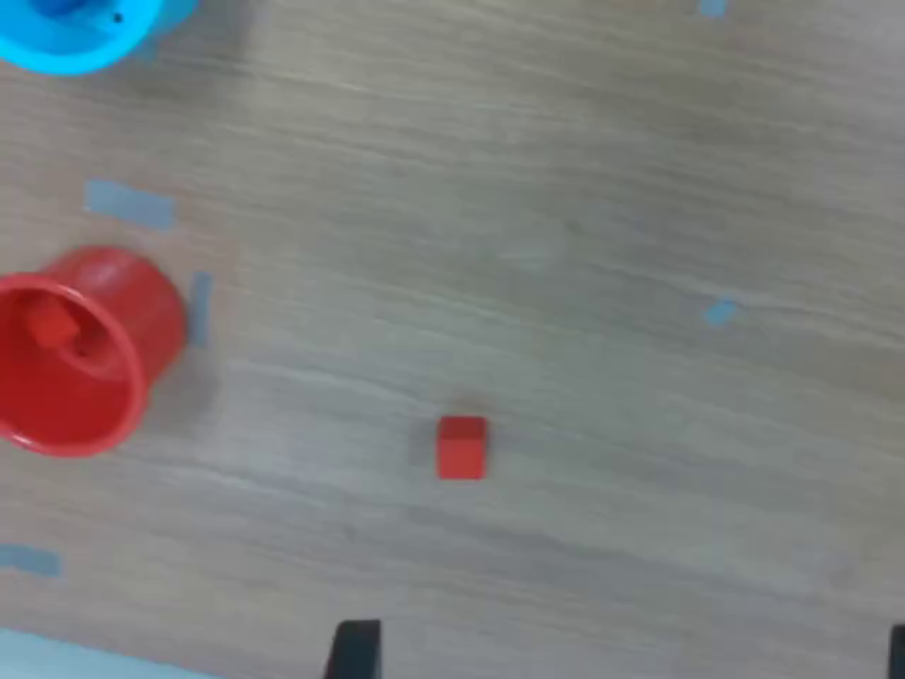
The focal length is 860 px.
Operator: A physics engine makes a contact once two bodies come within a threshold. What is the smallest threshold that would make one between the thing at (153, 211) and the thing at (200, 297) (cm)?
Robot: ~2.6cm
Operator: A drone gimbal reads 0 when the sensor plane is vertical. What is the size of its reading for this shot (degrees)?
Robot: ~64 degrees
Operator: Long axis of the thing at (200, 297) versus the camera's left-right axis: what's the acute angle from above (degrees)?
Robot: ~83 degrees
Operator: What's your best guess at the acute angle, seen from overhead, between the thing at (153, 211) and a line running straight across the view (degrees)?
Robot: ~15 degrees
